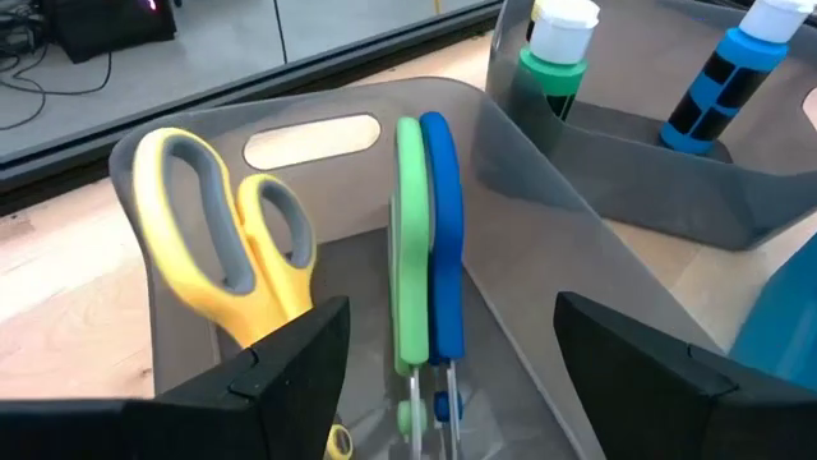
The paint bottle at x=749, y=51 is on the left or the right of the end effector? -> The paint bottle at x=749, y=51? right.
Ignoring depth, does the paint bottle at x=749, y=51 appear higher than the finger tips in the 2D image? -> Yes.
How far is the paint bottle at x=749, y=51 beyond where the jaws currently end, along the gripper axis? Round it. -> That'd be 16 centimeters.
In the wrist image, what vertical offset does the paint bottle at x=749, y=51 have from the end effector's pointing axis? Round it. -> Estimate: 7 centimeters up.
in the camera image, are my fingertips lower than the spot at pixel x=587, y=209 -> Yes.
